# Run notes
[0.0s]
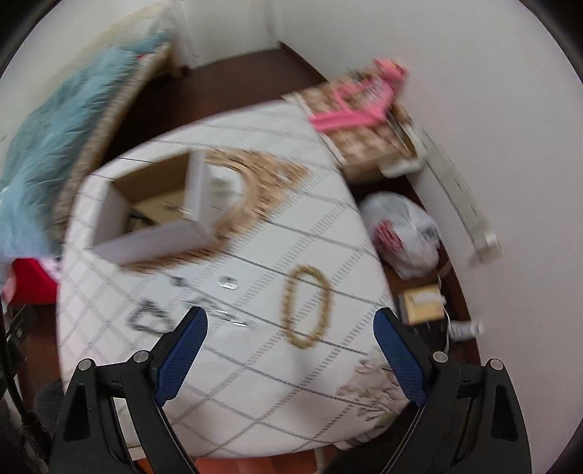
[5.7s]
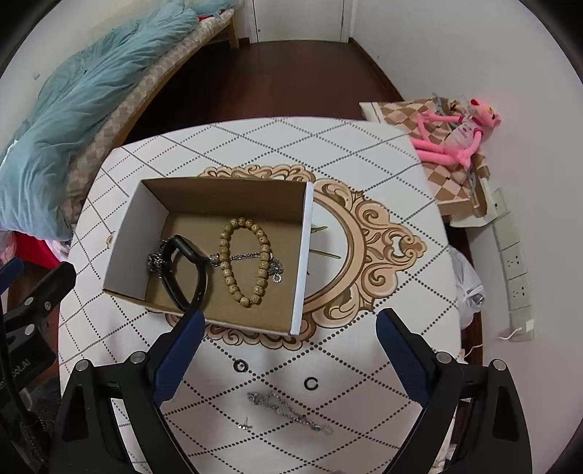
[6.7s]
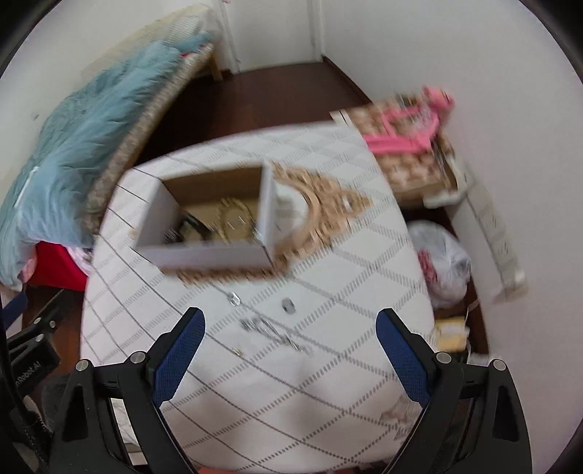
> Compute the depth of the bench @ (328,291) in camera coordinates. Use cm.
The bench @ (328,291) sits about 26.2 cm away.
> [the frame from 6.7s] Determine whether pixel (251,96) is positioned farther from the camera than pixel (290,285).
Yep.
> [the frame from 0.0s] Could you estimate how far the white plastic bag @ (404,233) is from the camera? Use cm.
It's about 55.2 cm away.
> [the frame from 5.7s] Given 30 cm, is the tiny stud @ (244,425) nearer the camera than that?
Yep.
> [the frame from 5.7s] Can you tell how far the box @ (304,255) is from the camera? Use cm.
I'd say 15.5 cm.
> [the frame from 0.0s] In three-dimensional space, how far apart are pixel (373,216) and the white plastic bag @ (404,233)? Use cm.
Best guess: 12.9 cm.
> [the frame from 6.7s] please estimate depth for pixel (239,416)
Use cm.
20.2 cm.
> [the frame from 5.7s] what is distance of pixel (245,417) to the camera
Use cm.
17.1 cm or so.
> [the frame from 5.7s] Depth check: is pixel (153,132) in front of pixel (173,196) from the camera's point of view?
Nope.
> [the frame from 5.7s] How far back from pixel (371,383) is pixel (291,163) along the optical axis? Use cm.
My estimate is 9.4 cm.
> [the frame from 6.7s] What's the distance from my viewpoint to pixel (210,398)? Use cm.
The camera is 21.3 cm from pixel (210,398).
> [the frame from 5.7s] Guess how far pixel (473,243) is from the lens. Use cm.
Maybe 57.5 cm.
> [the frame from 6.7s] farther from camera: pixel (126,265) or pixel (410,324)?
Pixel (126,265) lies farther out.
